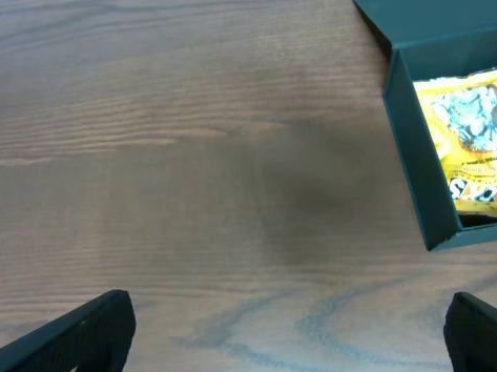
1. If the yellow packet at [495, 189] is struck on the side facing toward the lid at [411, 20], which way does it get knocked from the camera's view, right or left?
right
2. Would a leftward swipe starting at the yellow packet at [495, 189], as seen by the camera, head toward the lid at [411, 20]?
yes
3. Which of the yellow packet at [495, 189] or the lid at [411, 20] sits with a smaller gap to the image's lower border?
the yellow packet
